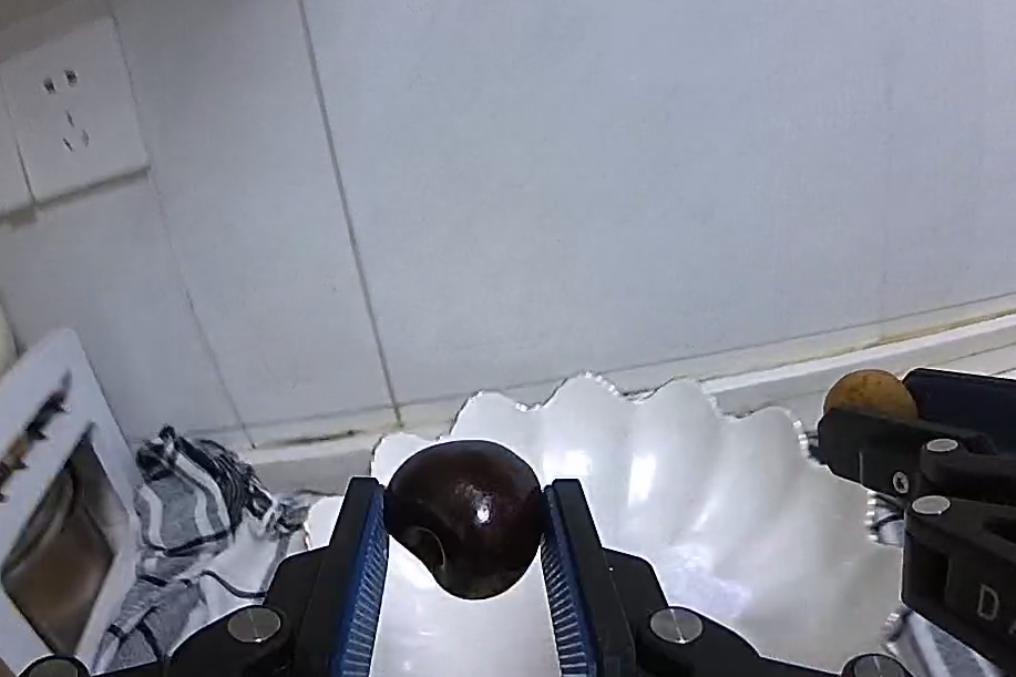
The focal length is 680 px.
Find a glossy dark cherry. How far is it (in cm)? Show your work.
Location: (461, 503)
Edges: (414, 455), (526, 567)
Apparent span = √((526 - 414)² + (567 - 455)²) = 158 px
Physical span ≈ 2.8 cm
Depth = focal length × physical span / apparent span = 680 × 2.8 / 158 = 12.1 cm
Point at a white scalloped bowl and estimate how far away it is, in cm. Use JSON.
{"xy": [750, 533], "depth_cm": 33.1}
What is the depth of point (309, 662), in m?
0.07
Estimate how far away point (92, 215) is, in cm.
36.5
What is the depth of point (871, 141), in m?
0.35
